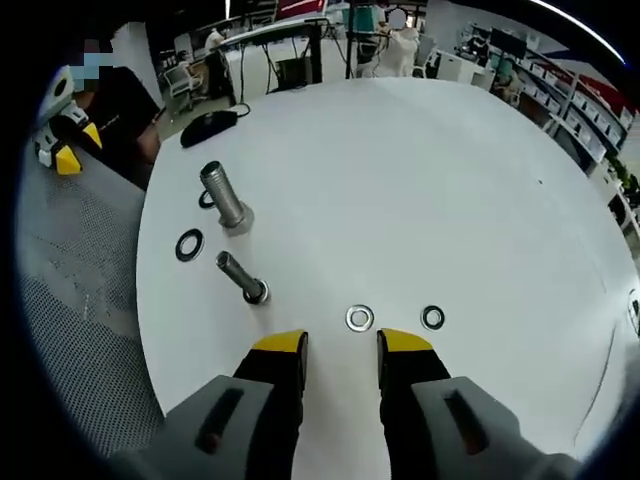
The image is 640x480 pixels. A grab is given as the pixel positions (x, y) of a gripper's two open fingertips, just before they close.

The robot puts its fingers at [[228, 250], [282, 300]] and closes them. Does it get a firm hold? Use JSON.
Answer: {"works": true}

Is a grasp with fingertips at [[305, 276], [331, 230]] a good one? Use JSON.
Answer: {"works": false, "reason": "misses"}

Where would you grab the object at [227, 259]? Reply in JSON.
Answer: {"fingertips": [[231, 306], [258, 257]]}

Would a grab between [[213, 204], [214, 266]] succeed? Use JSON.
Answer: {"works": false, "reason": "finger_hits_object"}

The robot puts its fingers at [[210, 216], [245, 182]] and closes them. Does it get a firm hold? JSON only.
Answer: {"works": true}

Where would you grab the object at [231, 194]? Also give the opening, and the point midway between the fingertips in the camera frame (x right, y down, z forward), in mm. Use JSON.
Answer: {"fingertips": [[203, 218], [248, 179]], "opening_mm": 50, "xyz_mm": [-85, -32, 151]}

